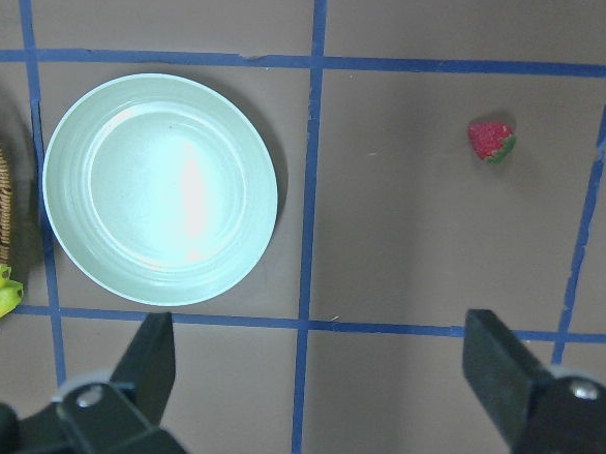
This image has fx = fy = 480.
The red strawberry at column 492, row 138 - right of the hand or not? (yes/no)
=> yes
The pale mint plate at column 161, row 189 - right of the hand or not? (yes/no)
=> no
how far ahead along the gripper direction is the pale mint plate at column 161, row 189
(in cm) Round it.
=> approx. 26 cm
